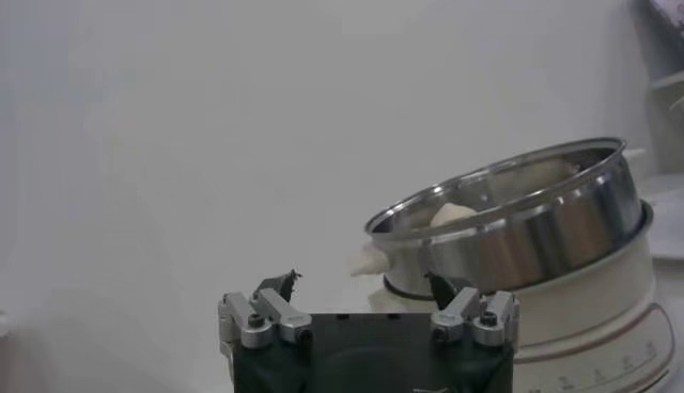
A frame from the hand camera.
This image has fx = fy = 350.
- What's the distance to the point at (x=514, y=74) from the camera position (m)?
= 0.824
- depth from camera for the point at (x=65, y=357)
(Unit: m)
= 0.613
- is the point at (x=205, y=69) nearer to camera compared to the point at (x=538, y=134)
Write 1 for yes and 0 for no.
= 1
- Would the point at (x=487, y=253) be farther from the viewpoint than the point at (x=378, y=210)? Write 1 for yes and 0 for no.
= 0
